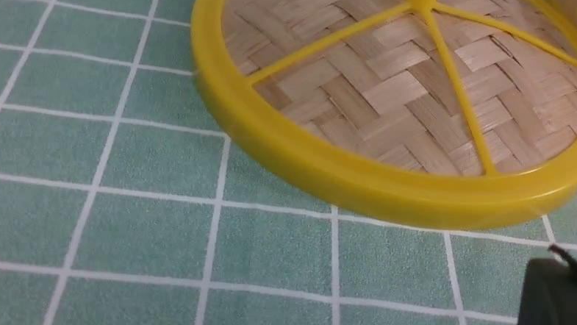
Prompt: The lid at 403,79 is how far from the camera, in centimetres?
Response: Somewhere near 29.3 centimetres.

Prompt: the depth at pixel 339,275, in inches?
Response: Somewhere near 9.9 inches.

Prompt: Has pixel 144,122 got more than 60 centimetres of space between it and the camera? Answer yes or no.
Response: no

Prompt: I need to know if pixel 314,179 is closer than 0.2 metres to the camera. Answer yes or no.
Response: no

